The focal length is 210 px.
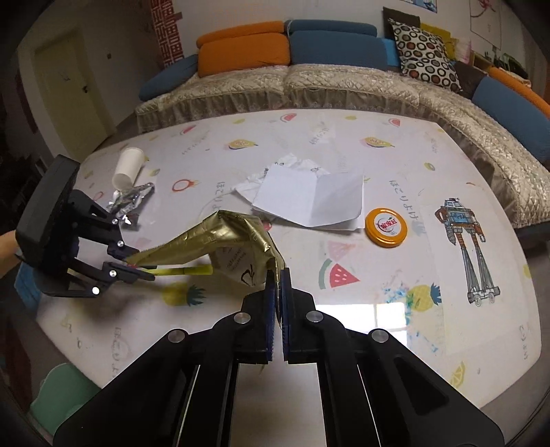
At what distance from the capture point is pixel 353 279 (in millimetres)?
219

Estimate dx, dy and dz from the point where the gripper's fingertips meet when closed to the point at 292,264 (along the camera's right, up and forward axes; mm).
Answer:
(16, -9, 111)

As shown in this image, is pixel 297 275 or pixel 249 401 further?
pixel 297 275

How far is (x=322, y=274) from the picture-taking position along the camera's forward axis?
22.8 centimetres

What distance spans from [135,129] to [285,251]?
9.426 ft

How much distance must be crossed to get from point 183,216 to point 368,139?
1.286 ft

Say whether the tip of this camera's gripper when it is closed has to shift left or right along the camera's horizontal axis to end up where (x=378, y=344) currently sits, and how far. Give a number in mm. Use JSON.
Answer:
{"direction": "right", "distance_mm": 36}

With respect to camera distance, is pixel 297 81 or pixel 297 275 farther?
pixel 297 81

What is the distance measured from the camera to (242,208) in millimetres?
304

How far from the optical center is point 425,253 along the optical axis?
0.224 meters

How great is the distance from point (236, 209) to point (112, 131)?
132.38 inches

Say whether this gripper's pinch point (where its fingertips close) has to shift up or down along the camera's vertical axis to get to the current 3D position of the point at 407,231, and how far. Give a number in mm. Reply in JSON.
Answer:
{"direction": "up", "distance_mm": 26}

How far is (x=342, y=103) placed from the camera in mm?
933

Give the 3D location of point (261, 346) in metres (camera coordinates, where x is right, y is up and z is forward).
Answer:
(-0.006, -0.045, 0.068)

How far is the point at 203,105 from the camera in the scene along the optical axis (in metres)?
1.013

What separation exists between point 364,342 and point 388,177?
317 millimetres

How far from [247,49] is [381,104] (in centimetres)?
111.8

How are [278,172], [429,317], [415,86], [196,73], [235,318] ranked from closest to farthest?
[235,318]
[429,317]
[278,172]
[415,86]
[196,73]

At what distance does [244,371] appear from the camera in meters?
0.169

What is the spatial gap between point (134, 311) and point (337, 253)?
0.887ft

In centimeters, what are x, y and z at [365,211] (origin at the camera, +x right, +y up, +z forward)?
(12.2, 1.8, 27.6)

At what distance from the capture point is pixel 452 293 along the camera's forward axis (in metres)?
0.183

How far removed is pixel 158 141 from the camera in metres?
0.512

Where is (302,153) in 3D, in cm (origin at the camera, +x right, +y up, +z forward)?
(4.7, 13.3, 37.7)

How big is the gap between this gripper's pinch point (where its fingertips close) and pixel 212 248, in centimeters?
5.6

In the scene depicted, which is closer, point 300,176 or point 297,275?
point 297,275

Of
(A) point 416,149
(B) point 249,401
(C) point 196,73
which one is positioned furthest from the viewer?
(C) point 196,73
